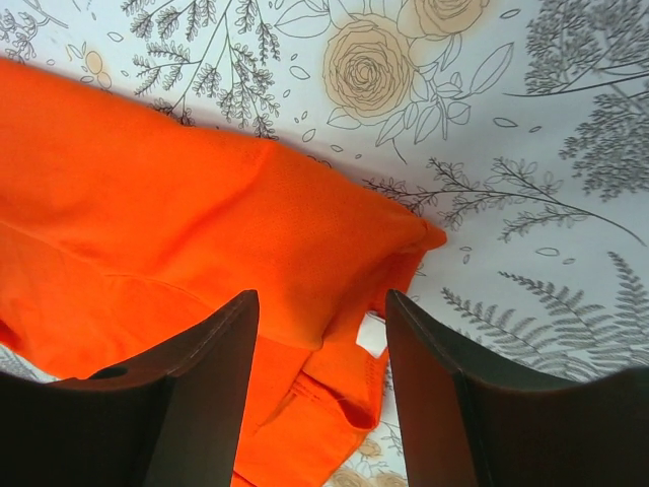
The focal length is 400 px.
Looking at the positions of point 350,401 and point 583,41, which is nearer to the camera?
point 583,41

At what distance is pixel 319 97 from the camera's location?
0.179 metres

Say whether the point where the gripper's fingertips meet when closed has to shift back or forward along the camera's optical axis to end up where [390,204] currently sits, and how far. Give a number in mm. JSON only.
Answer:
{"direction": "forward", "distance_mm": 20}

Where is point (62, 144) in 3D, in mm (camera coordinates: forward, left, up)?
(252, 168, 66)

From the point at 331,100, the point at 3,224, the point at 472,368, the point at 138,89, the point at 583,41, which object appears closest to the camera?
the point at 472,368

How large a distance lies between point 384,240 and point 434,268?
46 millimetres

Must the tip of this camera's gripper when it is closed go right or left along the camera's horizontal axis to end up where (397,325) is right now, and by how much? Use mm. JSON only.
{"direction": "right", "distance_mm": 24}

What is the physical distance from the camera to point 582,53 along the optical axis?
0.443 ft

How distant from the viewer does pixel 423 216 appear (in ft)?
0.611

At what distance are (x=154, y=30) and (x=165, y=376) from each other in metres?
0.189

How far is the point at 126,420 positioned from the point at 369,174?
6.06 inches

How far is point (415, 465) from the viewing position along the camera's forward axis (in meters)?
0.100

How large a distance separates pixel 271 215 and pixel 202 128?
62mm

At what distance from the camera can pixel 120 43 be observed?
0.676 feet

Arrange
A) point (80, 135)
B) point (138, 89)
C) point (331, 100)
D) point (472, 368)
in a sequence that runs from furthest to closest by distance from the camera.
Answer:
1. point (80, 135)
2. point (138, 89)
3. point (331, 100)
4. point (472, 368)

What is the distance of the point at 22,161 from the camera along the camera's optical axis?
0.276 metres

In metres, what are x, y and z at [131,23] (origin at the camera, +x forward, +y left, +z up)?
(0.198, 0.097, 0.113)

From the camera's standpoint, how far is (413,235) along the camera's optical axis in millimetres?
164

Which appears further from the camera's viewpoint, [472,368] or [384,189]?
[384,189]

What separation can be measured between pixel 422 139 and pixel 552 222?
0.064 metres

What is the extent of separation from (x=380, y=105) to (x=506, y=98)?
0.162 feet

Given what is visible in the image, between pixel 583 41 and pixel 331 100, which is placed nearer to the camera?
pixel 583 41

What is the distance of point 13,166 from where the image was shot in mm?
281

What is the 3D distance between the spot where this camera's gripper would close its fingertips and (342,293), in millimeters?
30

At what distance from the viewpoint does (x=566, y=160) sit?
0.152m

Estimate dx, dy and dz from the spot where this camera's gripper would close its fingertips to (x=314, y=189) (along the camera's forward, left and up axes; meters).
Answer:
(0.026, 0.003, 0.045)

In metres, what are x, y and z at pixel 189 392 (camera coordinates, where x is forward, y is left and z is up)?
(0.074, 0.025, -0.027)
